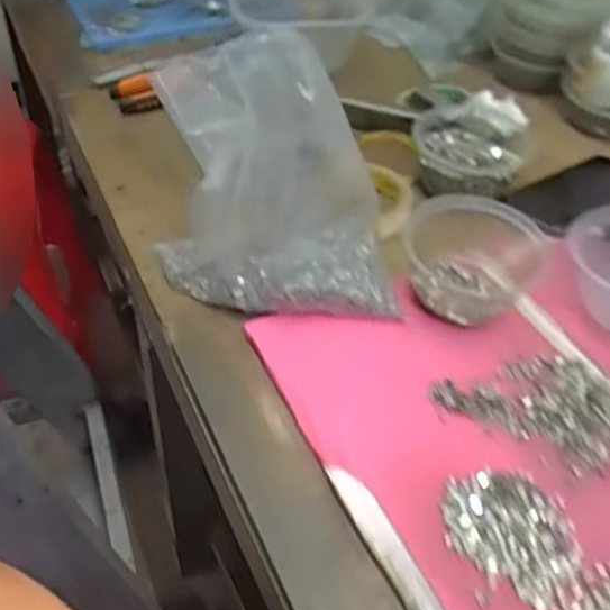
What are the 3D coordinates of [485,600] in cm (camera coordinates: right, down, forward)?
(10.7, 17.5, 42.1)

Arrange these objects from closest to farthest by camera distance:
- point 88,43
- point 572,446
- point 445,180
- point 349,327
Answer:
point 572,446
point 349,327
point 445,180
point 88,43

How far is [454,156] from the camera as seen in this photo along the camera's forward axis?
0.658m

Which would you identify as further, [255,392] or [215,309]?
[215,309]

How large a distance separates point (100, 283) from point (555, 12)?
91.3 cm

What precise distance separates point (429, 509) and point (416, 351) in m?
0.128

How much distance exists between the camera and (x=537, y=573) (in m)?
0.432

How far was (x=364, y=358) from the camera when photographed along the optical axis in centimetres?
52.8

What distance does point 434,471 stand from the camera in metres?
0.471

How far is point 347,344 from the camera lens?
0.537 m

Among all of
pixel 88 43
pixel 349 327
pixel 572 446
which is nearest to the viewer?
pixel 572 446

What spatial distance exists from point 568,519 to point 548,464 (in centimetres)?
4.3

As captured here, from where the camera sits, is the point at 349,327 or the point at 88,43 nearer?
the point at 349,327

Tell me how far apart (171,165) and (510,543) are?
0.528m

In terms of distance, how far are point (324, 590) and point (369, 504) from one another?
60 millimetres

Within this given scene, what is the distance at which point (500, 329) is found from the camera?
1.830 ft

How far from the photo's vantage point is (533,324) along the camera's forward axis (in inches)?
21.87

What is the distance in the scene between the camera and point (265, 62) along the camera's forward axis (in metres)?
0.502

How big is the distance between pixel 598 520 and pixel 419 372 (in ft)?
0.497

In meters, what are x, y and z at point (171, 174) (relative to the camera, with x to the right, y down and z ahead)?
(-0.152, -0.148, 0.776)

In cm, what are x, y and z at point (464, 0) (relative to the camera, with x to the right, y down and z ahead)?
(20.2, -38.6, 87.2)

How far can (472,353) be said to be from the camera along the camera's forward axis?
544mm

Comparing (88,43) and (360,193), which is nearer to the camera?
(360,193)
